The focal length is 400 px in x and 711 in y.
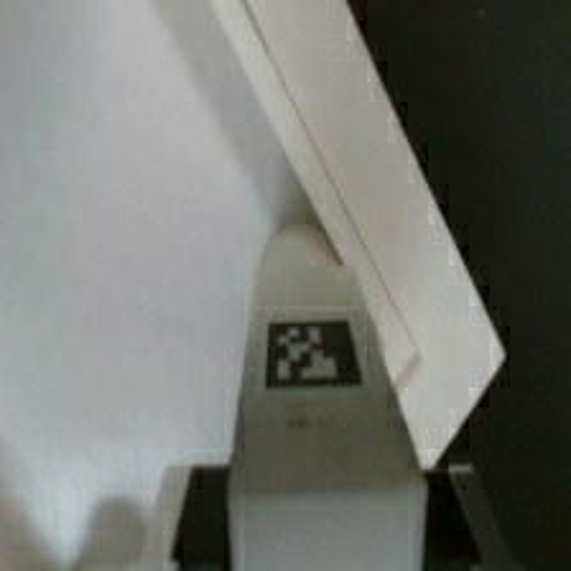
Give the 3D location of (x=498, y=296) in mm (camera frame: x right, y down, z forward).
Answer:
(82, 3, 159)

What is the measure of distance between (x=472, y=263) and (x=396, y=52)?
5.5cm

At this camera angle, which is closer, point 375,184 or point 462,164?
point 375,184

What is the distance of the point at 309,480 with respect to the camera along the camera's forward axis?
0.198ft

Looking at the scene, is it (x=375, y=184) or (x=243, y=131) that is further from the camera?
(x=243, y=131)

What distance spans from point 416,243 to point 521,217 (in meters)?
0.059

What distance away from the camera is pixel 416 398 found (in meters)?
0.132

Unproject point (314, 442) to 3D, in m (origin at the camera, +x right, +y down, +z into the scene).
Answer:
(0.004, 0.015, 0.065)

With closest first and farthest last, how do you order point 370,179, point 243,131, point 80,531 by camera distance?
point 370,179, point 243,131, point 80,531

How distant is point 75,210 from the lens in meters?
0.141

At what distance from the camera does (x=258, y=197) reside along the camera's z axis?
0.472 feet

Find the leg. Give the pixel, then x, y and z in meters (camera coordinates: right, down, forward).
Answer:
(393, 205), at (0.031, -0.013, 0.120)

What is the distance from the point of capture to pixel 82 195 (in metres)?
0.141

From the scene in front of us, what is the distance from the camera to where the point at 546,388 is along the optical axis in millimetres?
167

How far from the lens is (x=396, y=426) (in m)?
0.068

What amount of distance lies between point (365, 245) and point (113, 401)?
10.2cm

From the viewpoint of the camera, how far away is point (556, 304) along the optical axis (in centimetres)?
16.1
